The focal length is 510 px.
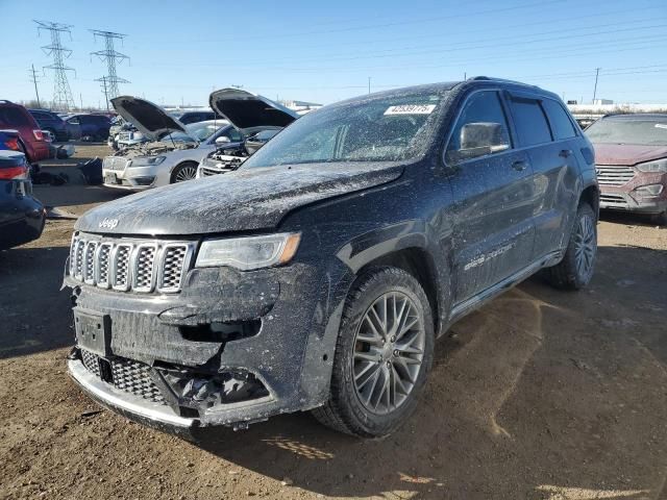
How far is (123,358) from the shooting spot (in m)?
2.32

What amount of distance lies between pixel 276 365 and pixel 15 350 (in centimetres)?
260

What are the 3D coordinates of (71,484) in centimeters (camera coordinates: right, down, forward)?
(-119, 107, 233)

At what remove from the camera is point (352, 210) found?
2438 millimetres

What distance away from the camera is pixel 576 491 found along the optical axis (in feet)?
7.45

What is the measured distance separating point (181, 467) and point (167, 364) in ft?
1.99

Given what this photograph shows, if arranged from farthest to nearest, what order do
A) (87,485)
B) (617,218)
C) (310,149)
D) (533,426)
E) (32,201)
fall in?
1. (617,218)
2. (32,201)
3. (310,149)
4. (533,426)
5. (87,485)

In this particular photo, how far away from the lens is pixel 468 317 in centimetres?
424

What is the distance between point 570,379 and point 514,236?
1.01 m

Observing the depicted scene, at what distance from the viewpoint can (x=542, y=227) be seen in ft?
13.1

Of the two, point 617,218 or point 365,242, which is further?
point 617,218

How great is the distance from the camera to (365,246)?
2406mm

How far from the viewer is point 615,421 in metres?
2.80

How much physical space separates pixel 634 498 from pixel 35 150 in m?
14.9

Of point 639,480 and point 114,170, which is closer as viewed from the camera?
point 639,480

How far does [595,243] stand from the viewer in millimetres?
5211

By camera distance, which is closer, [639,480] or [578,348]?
[639,480]

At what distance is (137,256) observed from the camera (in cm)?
227

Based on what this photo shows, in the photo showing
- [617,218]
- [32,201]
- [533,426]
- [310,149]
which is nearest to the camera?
[533,426]

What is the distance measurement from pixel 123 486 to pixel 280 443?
752 mm

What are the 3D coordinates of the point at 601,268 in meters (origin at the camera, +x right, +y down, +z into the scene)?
(3.08, 0.21, 5.88)

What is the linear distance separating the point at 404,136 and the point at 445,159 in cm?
32

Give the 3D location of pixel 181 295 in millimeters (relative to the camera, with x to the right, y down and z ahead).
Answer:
(-633, 189, 2141)
